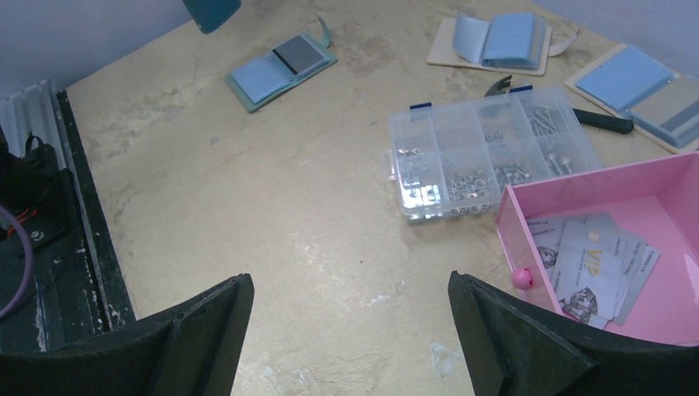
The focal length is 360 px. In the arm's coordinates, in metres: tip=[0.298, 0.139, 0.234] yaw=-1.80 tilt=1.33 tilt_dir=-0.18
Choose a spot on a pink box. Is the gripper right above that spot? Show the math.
Pink box: pixel (644, 191)
Where the gripper would land: (392, 372)
Offset right in the picture ≈ 0.264 m
Offset up in the picture ≈ 0.151 m
Picture right, in the arm's axes = (cos(yaw), sin(yaw)) = (cos(-1.80), sin(-1.80)) = (-0.227, -0.974)
Picture up, in the arm's axes = (-sin(yaw), cos(yaw)) = (0.974, -0.227)
Move = offset right × picture right + offset up × picture up = 0.264 × (-0.227, -0.974) + 0.151 × (0.974, -0.227) = (0.087, -0.291) m
Target = tip + move = (0.298, 0.139) + (0.087, -0.291) = (0.385, -0.152) m
Length of the move = √(0.087² + (-0.291)²) = 0.304 m
Lined up (within 0.02 m)? 0.304 ≥ 0.02, so no
